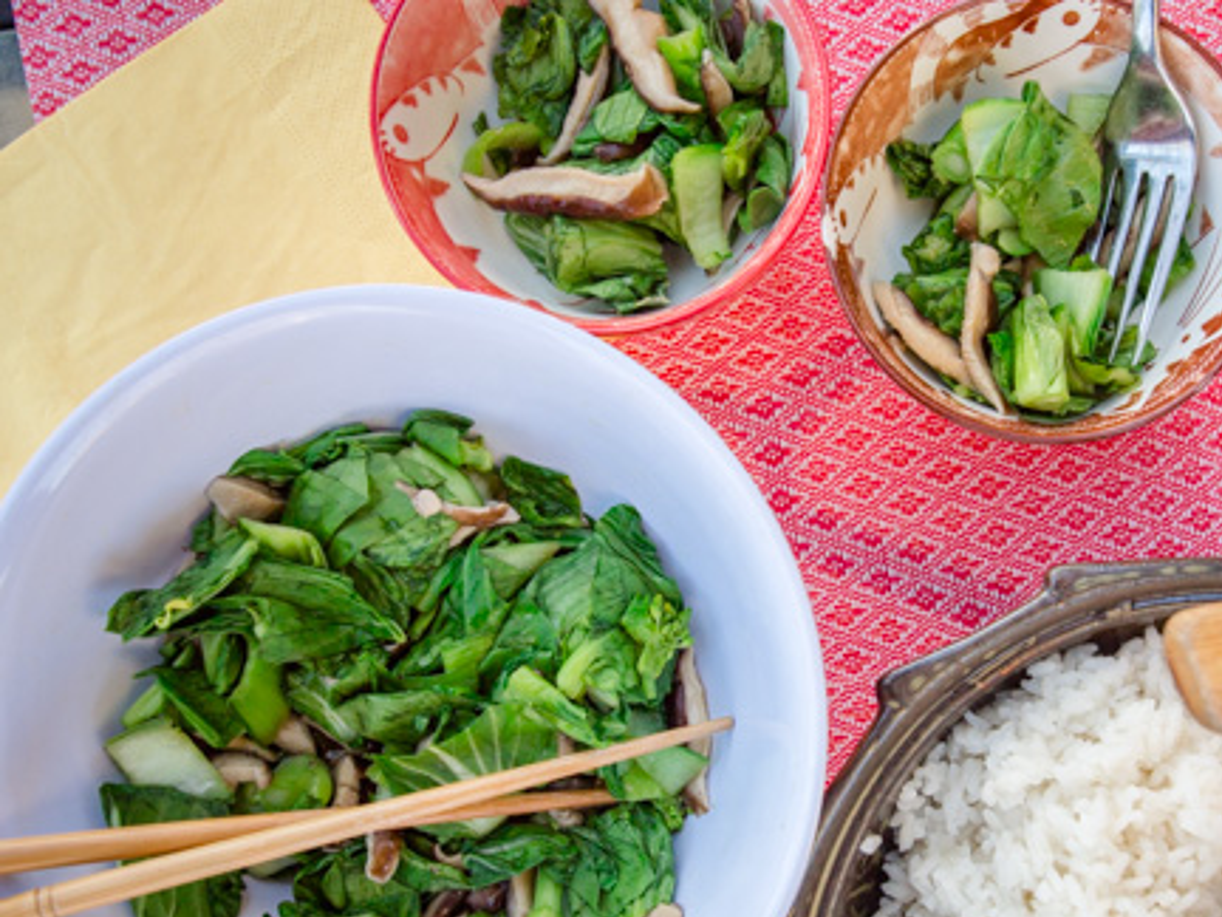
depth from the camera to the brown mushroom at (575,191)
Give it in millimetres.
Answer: 505 millimetres
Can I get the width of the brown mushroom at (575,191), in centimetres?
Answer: 1.2 centimetres
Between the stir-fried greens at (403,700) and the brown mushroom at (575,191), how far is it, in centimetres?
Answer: 14.8 centimetres
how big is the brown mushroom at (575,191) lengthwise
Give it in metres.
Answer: 0.055 metres
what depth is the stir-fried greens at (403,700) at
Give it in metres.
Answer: 0.461 metres
